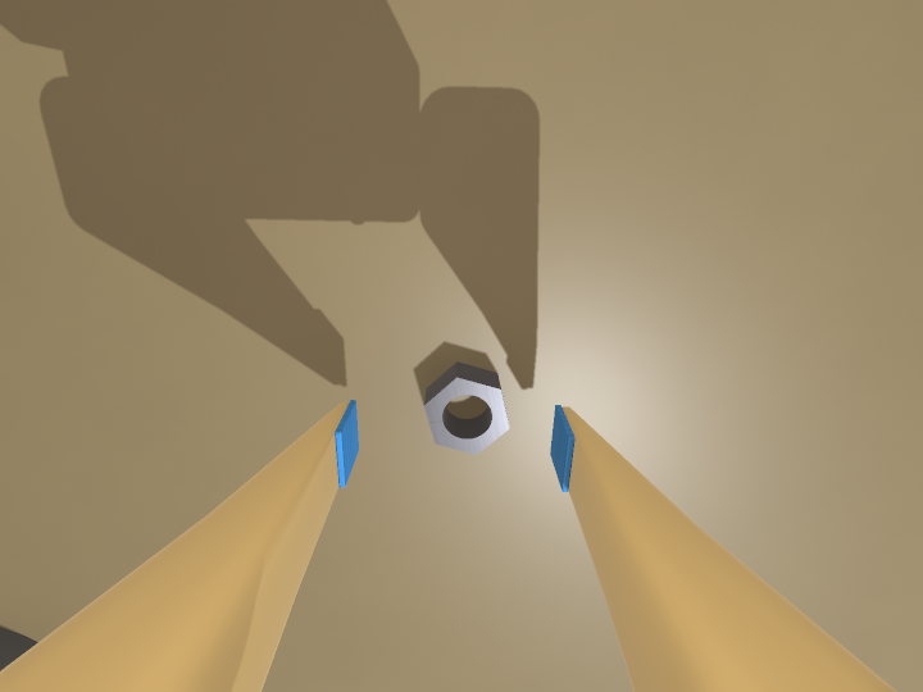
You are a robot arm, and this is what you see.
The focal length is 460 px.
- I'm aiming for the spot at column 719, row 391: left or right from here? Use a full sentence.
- The spot at column 719, row 391 lies to the gripper's right.
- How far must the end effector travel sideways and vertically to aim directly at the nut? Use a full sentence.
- The gripper is lined up with the nut once it moves 0.2 centimetres right and 0.9 centimetres down.
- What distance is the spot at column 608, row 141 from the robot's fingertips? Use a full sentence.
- The separation between the fingertips and the spot at column 608, row 141 measures 9.7 centimetres.
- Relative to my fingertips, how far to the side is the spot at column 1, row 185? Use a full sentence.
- The off-center distance of the spot at column 1, row 185 from the gripper centerline is 13.6 centimetres left.
